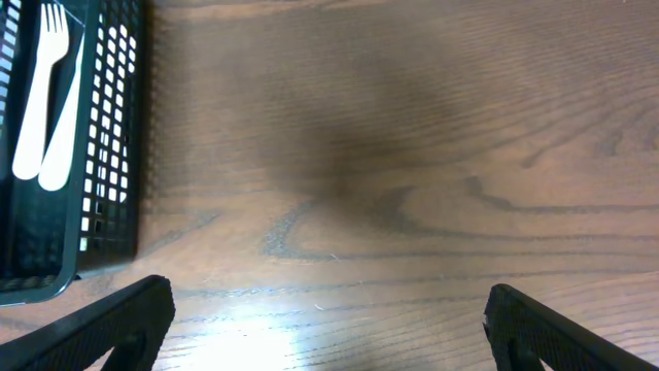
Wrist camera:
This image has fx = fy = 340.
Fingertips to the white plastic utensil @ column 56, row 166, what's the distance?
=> 297 mm in a straight line.
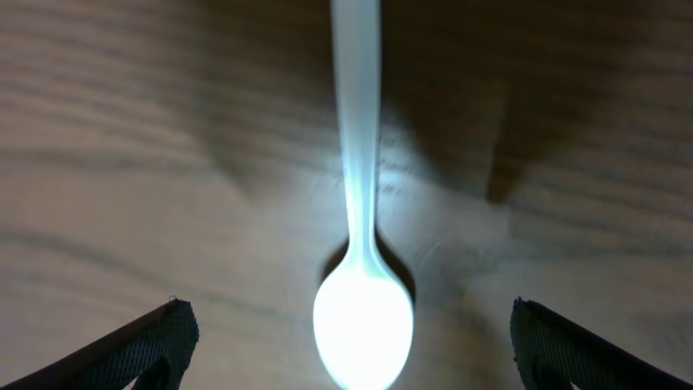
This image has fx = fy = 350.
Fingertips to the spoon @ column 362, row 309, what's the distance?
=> 43 mm in a straight line.
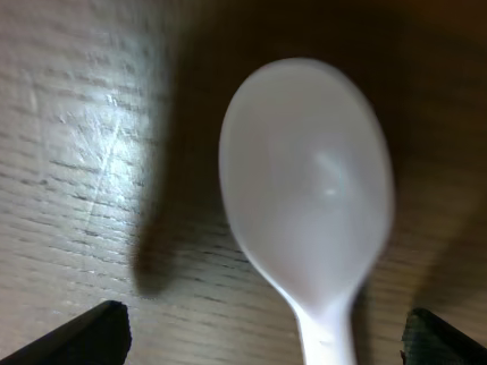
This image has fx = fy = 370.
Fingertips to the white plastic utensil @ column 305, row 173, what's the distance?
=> 46 mm in a straight line.
